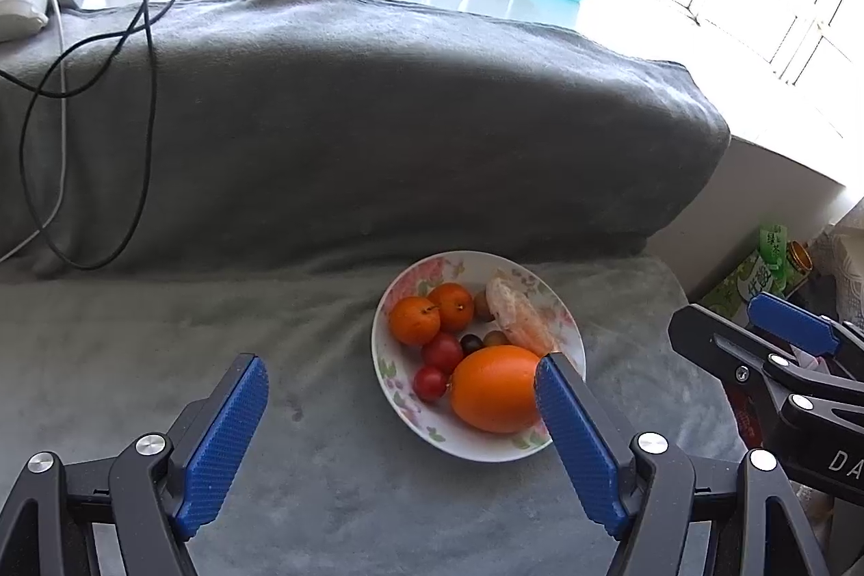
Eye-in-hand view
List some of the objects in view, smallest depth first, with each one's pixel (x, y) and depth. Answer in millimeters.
- large orange fruit: [492, 389]; 265 mm
- red tomato: [429, 383]; 288 mm
- large orange fruit: [413, 320]; 297 mm
- white floral plate: [396, 364]; 302 mm
- red tomato: [444, 352]; 306 mm

